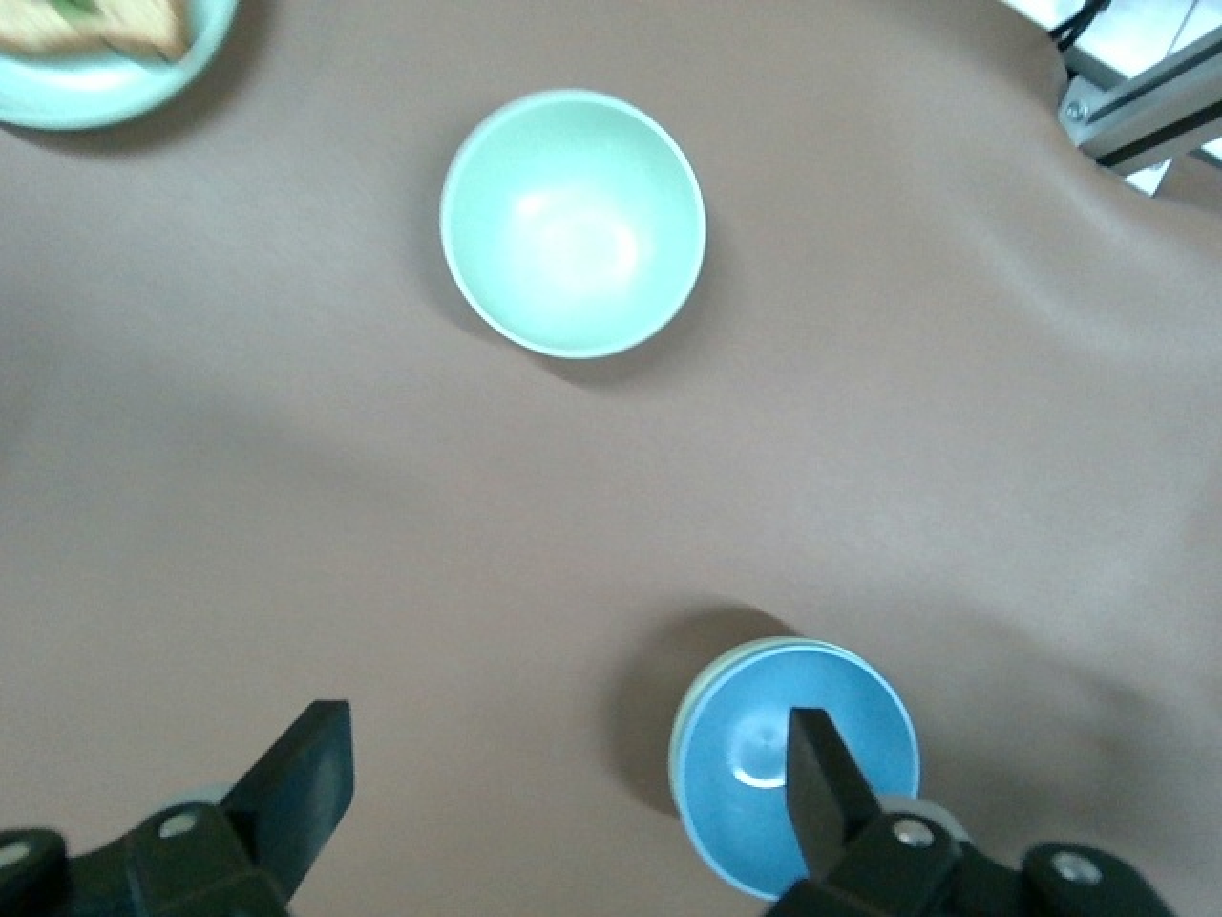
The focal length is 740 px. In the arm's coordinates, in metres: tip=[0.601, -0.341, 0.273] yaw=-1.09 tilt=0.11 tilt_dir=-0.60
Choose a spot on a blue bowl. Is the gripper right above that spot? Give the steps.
Blue bowl: at (732, 721)
Going straight down, the gripper lands at: (554, 555)
Offset right in the image ≈ 0.100 m
Offset up in the image ≈ -0.097 m
Image right, in the arm's axes = (cos(yaw), sin(yaw)) = (cos(-1.09), sin(-1.09)) = (0.462, -0.887)
Image up, in the arm's axes = (-sin(yaw), cos(yaw)) = (0.887, 0.462)
Move = offset right * image right + offset up * image up = 0.100 * (0.462, -0.887) + (-0.097) * (0.887, 0.462) = (-0.040, -0.134) m
Target = tip + move = (0.601, -0.341) + (-0.040, -0.134) = (0.561, -0.475) m
Distance to move = sqrt((-0.040)^2 + (-0.134)^2) = 0.140 m
Lined up (within 0.02 m)? 0.140 >= 0.02, so no
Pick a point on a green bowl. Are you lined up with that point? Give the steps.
Green bowl: at (569, 199)
Going straight down, the gripper lands at: (554, 555)
Offset right in the image ≈ 0.013 m
Offset up in the image ≈ 0.204 m
Image right, in the arm's axes = (cos(yaw), sin(yaw)) = (cos(-1.09), sin(-1.09)) = (0.462, -0.887)
Image up, in the arm's axes = (-sin(yaw), cos(yaw)) = (0.887, 0.462)
Move = offset right * image right + offset up * image up = 0.013 * (0.462, -0.887) + 0.204 * (0.887, 0.462) = (0.187, 0.083) m
Target = tip + move = (0.601, -0.341) + (0.187, 0.083) = (0.788, -0.258) m
Distance to move = sqrt(0.187^2 + 0.083^2) = 0.205 m
Lined up (within 0.02 m)? 0.205 >= 0.02, so no
